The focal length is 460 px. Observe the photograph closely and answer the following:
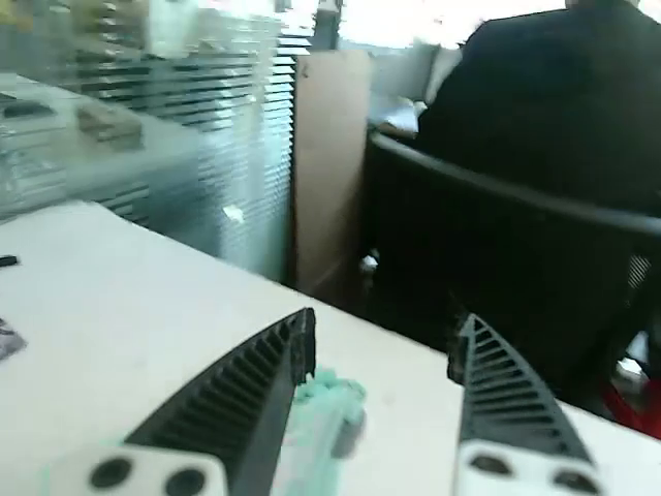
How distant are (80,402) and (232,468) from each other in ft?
1.421

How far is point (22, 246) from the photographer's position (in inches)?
25.61

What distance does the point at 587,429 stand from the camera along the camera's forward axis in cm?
47.6

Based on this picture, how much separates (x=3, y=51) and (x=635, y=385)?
1.158 m

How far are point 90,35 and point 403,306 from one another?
2.329 feet

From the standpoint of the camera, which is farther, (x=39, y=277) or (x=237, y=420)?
(x=39, y=277)

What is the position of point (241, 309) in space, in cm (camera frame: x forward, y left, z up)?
(58.5, 12.4, -7.7)

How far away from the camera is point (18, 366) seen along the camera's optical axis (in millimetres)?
460

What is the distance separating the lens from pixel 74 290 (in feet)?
1.900

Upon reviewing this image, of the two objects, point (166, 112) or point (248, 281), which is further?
point (166, 112)

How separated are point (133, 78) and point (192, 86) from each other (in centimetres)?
14.6

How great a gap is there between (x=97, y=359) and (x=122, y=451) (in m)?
0.470

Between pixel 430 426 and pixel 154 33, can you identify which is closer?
pixel 430 426

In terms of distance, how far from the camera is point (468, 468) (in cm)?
7.6

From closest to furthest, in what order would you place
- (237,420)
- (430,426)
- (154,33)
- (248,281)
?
(237,420)
(430,426)
(248,281)
(154,33)

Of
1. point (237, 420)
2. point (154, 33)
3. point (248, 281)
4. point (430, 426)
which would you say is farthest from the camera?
point (154, 33)

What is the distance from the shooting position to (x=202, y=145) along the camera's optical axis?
1085mm

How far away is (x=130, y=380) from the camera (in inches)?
18.19

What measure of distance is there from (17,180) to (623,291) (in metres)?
0.939

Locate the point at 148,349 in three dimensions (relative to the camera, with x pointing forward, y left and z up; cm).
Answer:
(50.4, 20.7, -10.9)

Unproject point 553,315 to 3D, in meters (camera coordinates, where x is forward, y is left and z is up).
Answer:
(0.685, -0.313, -0.099)

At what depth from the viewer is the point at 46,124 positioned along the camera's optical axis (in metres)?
0.770

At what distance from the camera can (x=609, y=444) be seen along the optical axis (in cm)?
46.1
